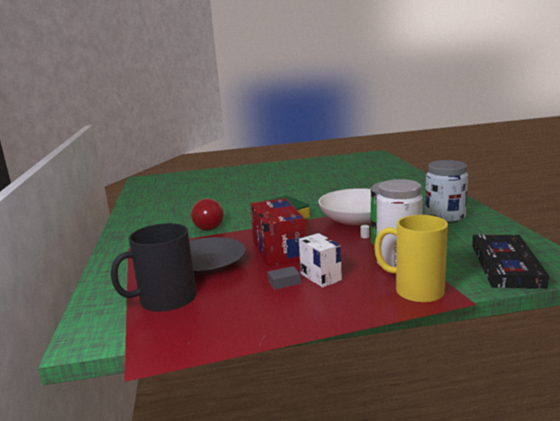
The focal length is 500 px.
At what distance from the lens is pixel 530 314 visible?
6.403ft

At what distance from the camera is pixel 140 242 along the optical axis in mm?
775

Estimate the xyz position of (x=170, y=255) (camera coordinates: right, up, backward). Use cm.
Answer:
(-15.8, -6.5, -72.2)

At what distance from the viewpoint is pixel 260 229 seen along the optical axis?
2.903ft

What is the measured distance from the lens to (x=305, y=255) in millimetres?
805

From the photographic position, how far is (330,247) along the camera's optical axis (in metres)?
0.77

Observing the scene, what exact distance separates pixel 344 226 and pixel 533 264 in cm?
36.8

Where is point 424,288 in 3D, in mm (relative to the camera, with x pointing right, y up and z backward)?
(206, -111, -715)

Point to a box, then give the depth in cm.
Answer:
[509,262], 77.2 cm

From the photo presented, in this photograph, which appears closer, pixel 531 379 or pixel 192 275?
pixel 192 275

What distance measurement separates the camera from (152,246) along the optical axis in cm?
71.0

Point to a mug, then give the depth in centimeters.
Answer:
(159, 267), 72.1 centimeters

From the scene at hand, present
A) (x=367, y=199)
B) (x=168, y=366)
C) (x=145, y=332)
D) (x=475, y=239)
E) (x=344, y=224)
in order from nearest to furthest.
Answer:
(x=168, y=366) < (x=145, y=332) < (x=475, y=239) < (x=344, y=224) < (x=367, y=199)

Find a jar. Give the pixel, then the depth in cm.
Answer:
(447, 190), 97.7 cm

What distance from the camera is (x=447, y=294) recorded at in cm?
73.7

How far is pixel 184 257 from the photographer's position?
29.17 inches

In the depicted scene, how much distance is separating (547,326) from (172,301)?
1.65 meters

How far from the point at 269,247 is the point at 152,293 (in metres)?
0.21

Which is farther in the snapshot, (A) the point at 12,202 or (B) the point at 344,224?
(B) the point at 344,224

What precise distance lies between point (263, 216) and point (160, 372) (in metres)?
0.35
